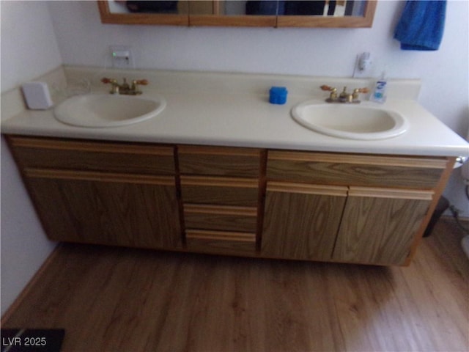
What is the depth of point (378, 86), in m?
1.490
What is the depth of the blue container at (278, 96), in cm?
147.4
